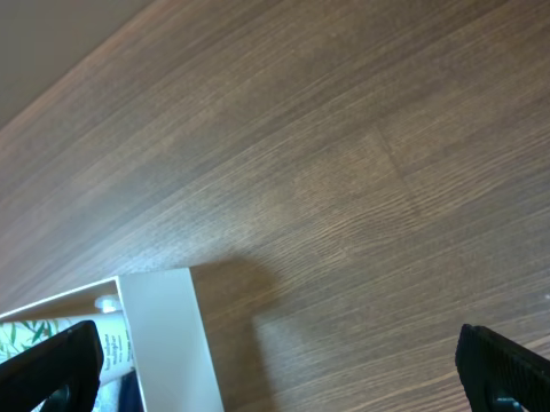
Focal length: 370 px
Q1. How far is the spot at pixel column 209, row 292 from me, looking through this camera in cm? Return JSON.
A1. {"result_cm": 39.4}

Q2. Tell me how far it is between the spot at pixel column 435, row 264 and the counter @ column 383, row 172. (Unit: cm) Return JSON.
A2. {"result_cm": 9.4}

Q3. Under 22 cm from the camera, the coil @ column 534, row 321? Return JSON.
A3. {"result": null}

